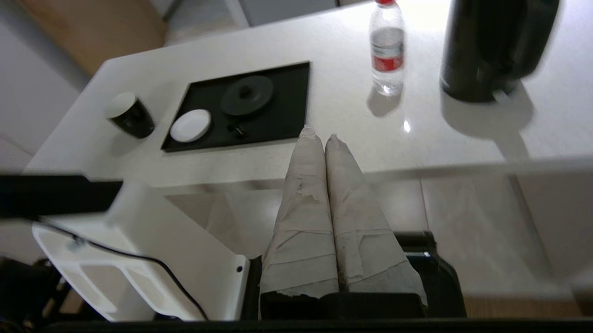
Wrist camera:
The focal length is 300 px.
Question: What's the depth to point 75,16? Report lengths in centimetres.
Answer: Its depth is about 215.0 cm.

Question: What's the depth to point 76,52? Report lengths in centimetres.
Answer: Its depth is about 213.6 cm.

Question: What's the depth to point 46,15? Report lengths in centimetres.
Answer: Its depth is about 194.3 cm.

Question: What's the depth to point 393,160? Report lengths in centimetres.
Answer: Its depth is about 53.2 cm.

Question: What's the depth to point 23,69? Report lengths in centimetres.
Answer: Its depth is about 173.4 cm.

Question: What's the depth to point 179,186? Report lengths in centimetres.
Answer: Its depth is about 64.4 cm.

